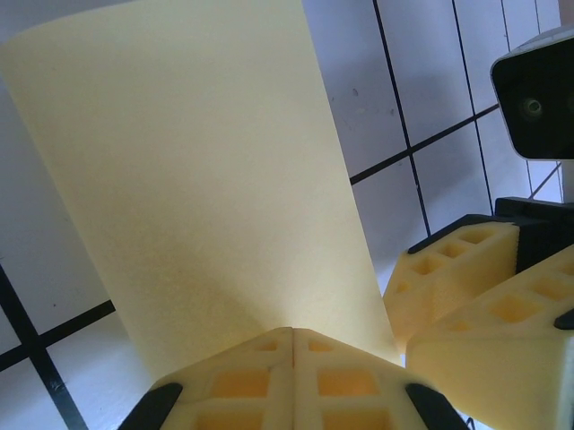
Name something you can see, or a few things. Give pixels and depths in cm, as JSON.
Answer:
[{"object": "paper", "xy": [206, 169], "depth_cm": 12.0}]

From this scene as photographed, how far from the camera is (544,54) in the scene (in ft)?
0.39

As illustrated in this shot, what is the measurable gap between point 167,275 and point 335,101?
0.373ft

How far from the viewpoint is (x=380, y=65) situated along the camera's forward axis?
196 millimetres

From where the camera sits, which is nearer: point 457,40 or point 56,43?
point 56,43

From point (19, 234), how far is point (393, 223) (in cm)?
16.9

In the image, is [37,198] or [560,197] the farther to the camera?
[560,197]

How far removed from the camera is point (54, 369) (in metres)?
0.10

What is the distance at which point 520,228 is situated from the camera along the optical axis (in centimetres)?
12.9

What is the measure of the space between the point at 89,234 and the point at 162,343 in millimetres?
42

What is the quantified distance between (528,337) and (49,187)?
0.13m

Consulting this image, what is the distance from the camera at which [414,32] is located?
21.9cm

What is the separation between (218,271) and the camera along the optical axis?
122 mm

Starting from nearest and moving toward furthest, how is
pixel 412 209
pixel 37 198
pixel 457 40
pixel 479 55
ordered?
pixel 37 198
pixel 412 209
pixel 457 40
pixel 479 55

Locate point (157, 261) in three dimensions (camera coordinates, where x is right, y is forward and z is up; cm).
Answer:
(-4.0, 11.2, -1.4)

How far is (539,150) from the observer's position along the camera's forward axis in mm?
138

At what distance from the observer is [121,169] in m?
0.10

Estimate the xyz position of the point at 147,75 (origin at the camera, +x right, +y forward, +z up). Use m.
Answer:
(-0.043, 0.109, 0.044)
